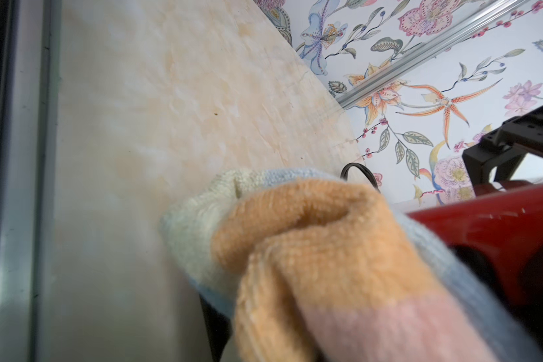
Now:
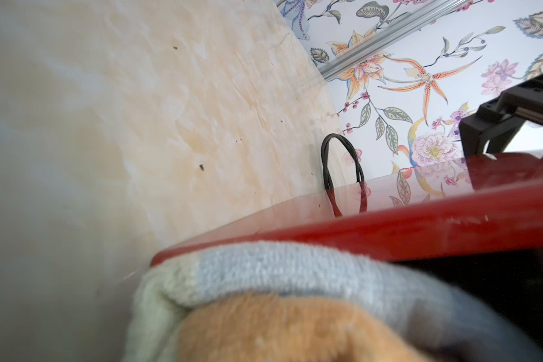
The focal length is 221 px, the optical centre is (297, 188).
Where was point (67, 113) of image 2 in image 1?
[147, 182]
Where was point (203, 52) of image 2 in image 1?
[236, 112]
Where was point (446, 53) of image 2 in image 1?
[464, 78]
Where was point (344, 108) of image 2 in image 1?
[363, 134]
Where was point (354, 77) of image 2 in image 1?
[372, 105]
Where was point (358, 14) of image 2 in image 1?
[372, 48]
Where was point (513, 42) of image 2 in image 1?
[534, 63]
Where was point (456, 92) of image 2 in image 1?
[477, 115]
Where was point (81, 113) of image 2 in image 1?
[155, 181]
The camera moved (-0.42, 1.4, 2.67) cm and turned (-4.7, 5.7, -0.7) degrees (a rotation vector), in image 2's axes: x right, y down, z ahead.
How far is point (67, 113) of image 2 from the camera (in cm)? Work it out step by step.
Same point in image 1: (147, 182)
Lens distortion: small
Corrected for the turn = (147, 182) rotated by (4.7, -5.7, 0.7) degrees = (112, 160)
Shift in y = 160 - 113 = 47 px
Pixels from centre = 160 - 188 = -28 px
Depth = (focal length * move down - pixels from centre * move ahead) / shift = (221 * 1.4 - (-28) * 2.67) / 47 = (309.4 - (-74.76)) / 47 = 384.16 / 47 = 8.2 cm
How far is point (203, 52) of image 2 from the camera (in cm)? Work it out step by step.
Same point in image 1: (236, 112)
Lens distortion: small, but non-square pixels can throw off triangulation
Depth by eye ~ 18.2 cm
